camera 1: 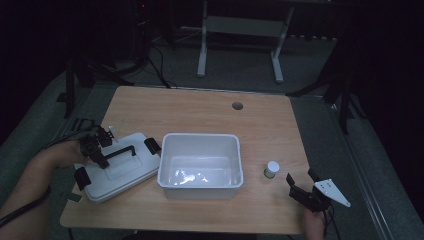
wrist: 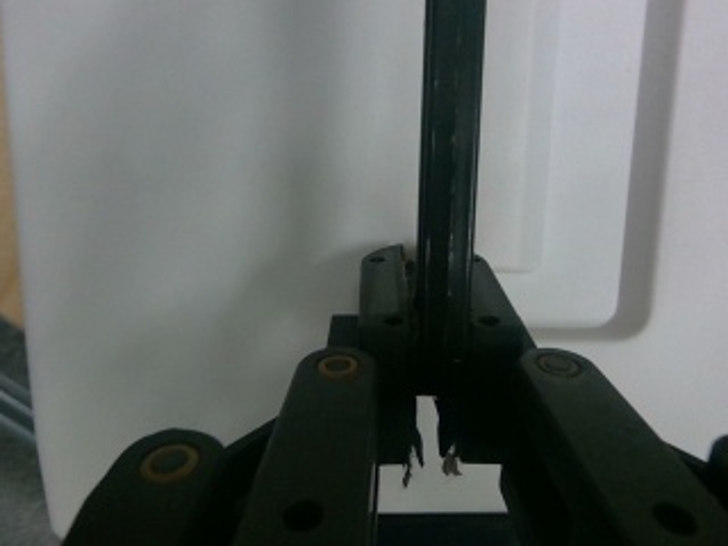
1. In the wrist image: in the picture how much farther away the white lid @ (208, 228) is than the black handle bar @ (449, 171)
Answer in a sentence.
The difference in camera distance, the white lid @ (208, 228) minus the black handle bar @ (449, 171), is 6.9 cm.
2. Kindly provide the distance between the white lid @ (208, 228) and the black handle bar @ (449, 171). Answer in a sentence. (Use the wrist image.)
The black handle bar @ (449, 171) lies at a distance from the white lid @ (208, 228) of about 9.1 cm.
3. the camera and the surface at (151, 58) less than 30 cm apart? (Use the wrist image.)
Yep
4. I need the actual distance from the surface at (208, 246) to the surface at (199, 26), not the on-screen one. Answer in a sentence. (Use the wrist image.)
The real-world distance between the surface at (208, 246) and the surface at (199, 26) is approximately 6.0 cm.
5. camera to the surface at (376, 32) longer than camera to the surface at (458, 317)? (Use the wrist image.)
Yep
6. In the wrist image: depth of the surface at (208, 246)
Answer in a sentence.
The camera sees the surface at (208, 246) at a depth of 14.9 cm.
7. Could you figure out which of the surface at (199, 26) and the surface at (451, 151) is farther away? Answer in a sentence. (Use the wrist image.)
Between the surface at (199, 26) and the surface at (451, 151), the object deeper in the scene is the surface at (199, 26).
